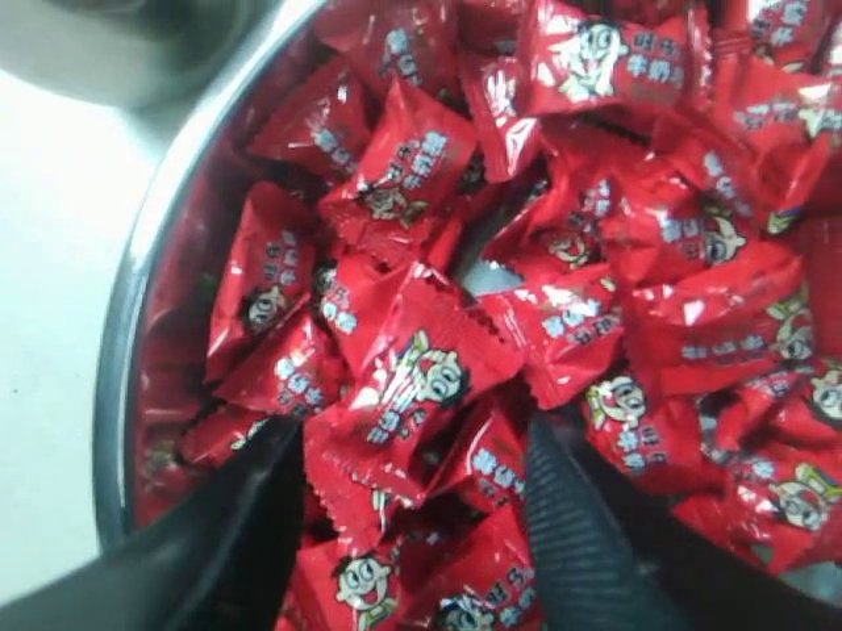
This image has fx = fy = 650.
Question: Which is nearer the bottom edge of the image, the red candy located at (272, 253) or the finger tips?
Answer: the finger tips

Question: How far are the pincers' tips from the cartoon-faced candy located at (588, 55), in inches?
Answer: 3.4 in

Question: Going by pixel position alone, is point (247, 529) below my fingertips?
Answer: yes

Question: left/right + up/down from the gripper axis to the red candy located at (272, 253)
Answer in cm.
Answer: left: 3.3 cm, up: 2.7 cm

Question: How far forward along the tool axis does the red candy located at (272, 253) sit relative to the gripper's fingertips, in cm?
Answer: 4.3 cm

